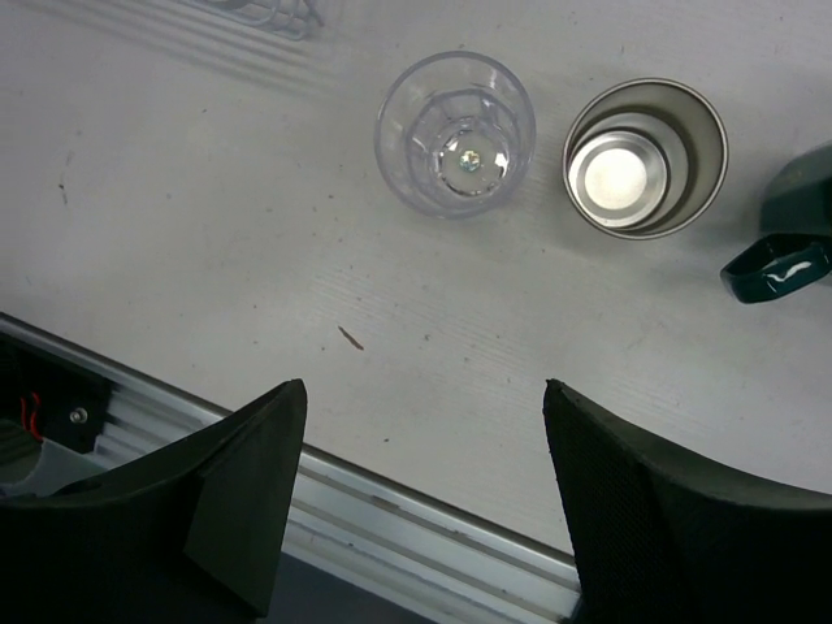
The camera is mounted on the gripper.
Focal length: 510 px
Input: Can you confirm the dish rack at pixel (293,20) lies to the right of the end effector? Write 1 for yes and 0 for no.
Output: 0
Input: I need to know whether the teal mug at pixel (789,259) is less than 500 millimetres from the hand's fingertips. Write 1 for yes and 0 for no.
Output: 1
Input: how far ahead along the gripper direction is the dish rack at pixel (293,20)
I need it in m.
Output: 0.304 metres
